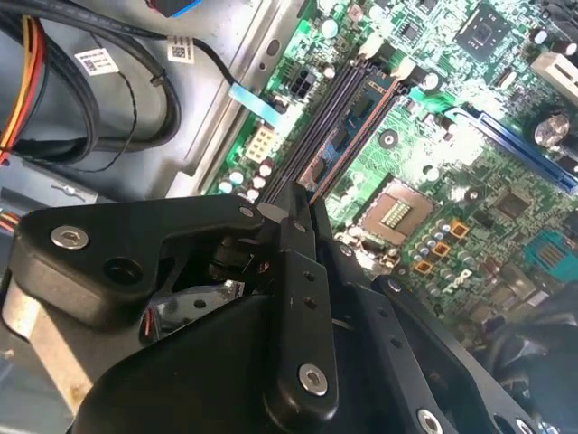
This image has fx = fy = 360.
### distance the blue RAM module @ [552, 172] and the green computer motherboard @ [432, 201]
It comes to 0.073 metres.

